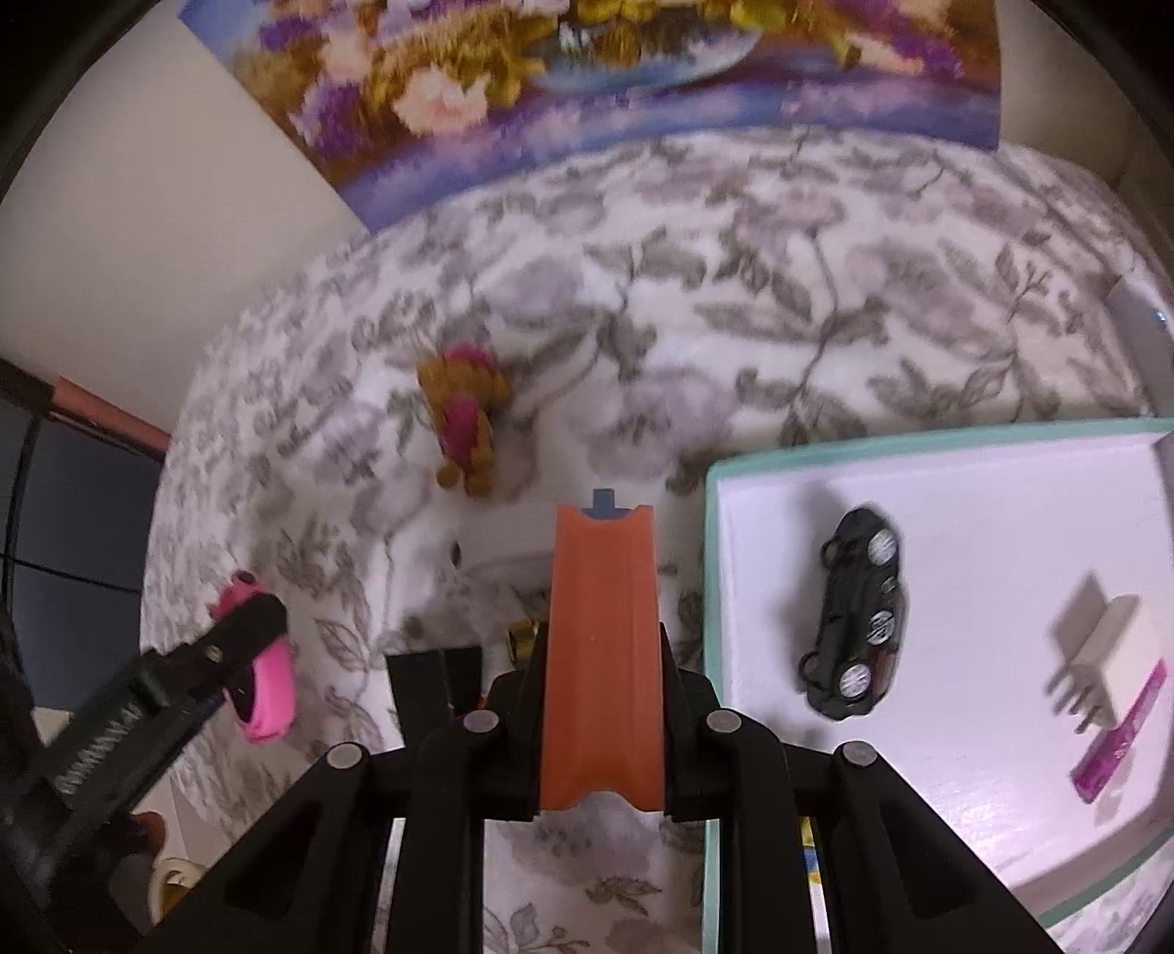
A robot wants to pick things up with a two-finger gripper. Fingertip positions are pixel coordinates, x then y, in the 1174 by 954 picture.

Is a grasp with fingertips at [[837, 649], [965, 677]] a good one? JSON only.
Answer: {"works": false, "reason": "finger_hits_object"}

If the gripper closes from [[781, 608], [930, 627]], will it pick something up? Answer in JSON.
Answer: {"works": true}

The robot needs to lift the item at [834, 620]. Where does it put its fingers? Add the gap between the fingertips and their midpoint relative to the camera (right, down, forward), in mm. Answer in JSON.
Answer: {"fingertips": [[796, 604], [919, 625]], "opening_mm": 52, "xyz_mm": [98, 36, 144]}

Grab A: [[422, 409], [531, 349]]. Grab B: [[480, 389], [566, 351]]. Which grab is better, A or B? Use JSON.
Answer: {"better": "A", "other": "finger_hits_object"}

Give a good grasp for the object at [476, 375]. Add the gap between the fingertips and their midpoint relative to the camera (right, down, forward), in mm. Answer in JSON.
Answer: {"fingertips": [[445, 505], [503, 352]], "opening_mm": 88, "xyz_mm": [-63, -48, 226]}

